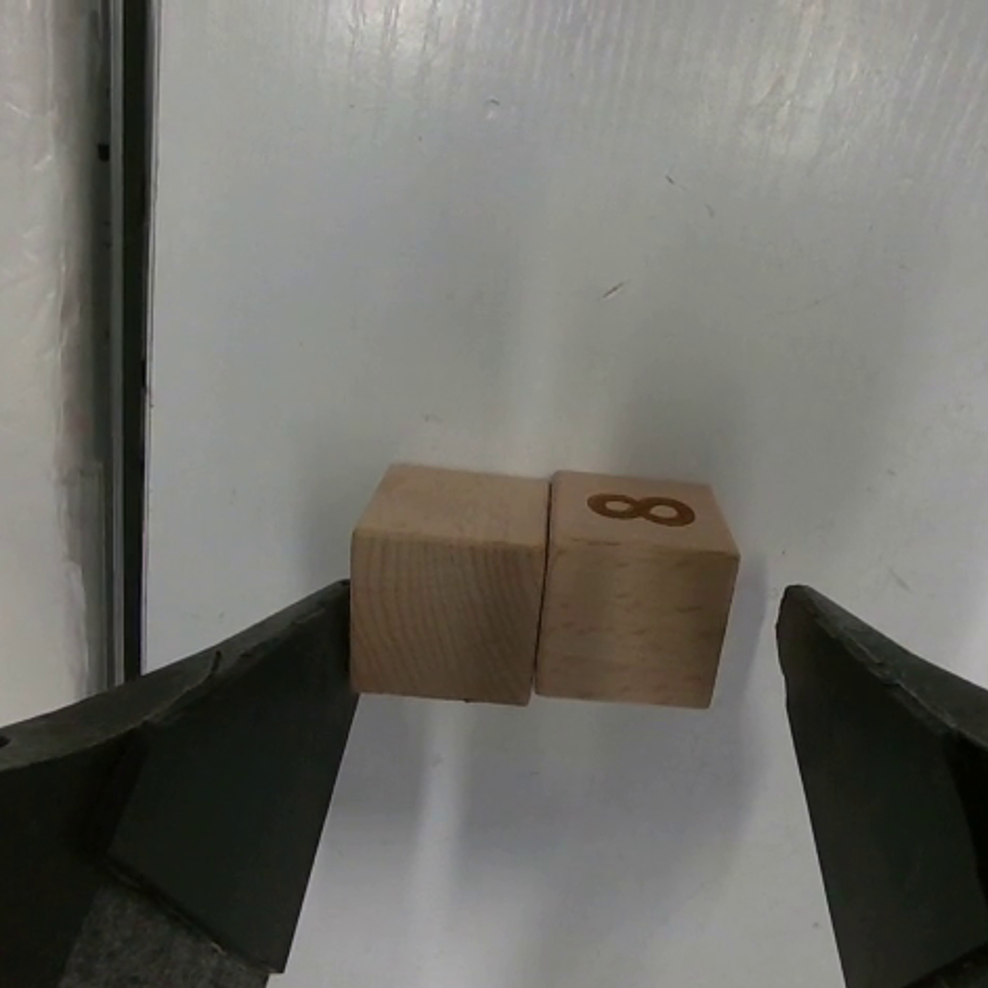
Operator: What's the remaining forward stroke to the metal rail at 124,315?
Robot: Something like 3.1 centimetres.
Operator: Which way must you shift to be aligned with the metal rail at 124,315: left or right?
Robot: Going by the photo, left.
